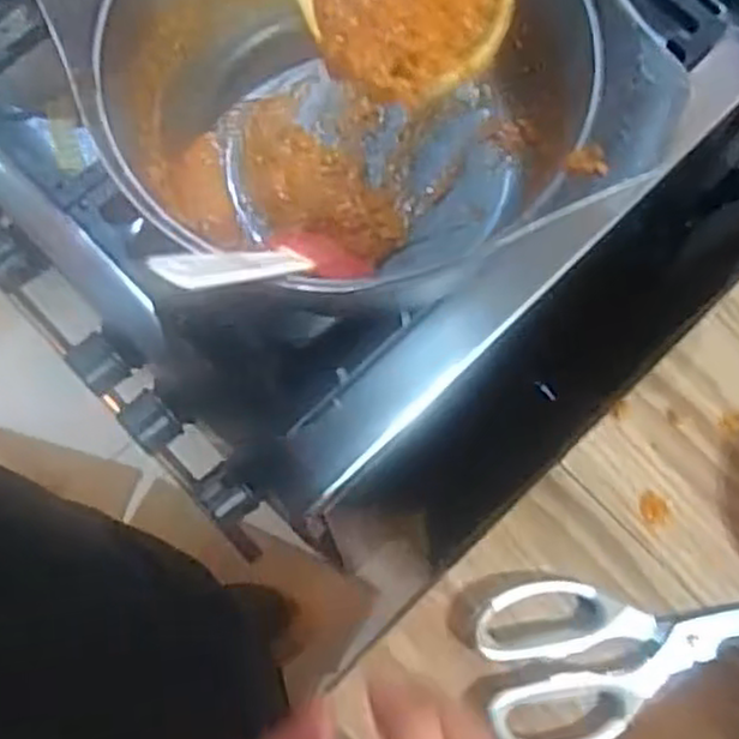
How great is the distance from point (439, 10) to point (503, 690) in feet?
1.154

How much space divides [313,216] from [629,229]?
40.1cm

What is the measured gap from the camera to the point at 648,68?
1.520ft

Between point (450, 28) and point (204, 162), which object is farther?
point (204, 162)

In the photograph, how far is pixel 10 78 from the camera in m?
0.669

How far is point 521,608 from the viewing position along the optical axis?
0.497m

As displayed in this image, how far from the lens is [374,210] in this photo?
58.6cm

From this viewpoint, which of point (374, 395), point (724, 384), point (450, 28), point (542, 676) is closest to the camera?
point (450, 28)

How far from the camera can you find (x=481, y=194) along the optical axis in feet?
1.943

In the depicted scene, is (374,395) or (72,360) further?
(72,360)

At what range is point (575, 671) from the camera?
0.483 metres

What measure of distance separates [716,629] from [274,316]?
34.7cm

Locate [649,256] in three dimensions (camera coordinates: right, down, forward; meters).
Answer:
(0.280, -0.113, 0.856)

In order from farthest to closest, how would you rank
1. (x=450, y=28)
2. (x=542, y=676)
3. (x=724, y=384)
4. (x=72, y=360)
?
(x=72, y=360)
(x=724, y=384)
(x=542, y=676)
(x=450, y=28)

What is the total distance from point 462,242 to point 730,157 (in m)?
0.353

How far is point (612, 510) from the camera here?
51.9cm

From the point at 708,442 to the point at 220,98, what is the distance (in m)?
0.417

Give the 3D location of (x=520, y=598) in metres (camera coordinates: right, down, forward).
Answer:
(0.087, 0.132, 0.492)

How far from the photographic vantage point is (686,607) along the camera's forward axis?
50.2 cm

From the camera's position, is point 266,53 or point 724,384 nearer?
point 724,384

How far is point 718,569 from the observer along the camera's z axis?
508 mm

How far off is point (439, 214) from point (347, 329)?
101 mm

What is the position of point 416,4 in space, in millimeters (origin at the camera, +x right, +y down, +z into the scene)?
(18, -139, 332)
